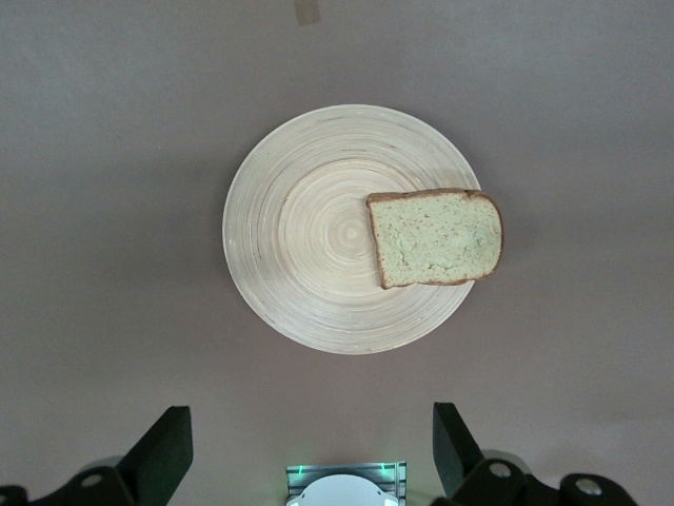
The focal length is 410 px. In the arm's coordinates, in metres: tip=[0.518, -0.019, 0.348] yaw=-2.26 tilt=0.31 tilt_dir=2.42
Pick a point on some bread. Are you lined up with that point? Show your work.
Bread: at (438, 236)
Where the gripper would land: (333, 198)
Offset right in the image ≈ 0.117 m
Offset up in the image ≈ -0.035 m
Image right, in the arm's axes = (cos(yaw), sin(yaw)) = (cos(-2.26), sin(-2.26)) = (-0.636, -0.772)
Image up, in the arm's axes = (-sin(yaw), cos(yaw)) = (0.772, -0.636)
Move = offset right × image right + offset up × image up = 0.117 × (-0.636, -0.772) + (-0.035) × (0.772, -0.636) = (-0.101, -0.068) m
New position = tip + move = (0.518, -0.019) + (-0.101, -0.068) = (0.417, -0.087) m
Length of the move = √((-0.101)² + (-0.068)²) = 0.122 m
Lined up (within 0.02 m)? 0.122 ≥ 0.02, so no
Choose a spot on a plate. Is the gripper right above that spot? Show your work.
Plate: at (298, 241)
Where the gripper would land: (333, 198)
Offset right in the image ≈ -0.044 m
Offset up in the image ≈ -0.052 m
Image right, in the arm's axes = (cos(yaw), sin(yaw)) = (cos(-2.26), sin(-2.26)) = (-0.636, -0.772)
Image up, in the arm's axes = (-sin(yaw), cos(yaw)) = (0.772, -0.636)
Move = offset right × image right + offset up × image up = -0.044 × (-0.636, -0.772) + (-0.052) × (0.772, -0.636) = (-0.012, 0.067) m
New position = tip + move = (0.518, -0.019) + (-0.012, 0.067) = (0.506, 0.048) m
Length of the move = √((-0.012)² + 0.067²) = 0.068 m
Lined up (within 0.02 m)? 0.068 ≥ 0.02, so no
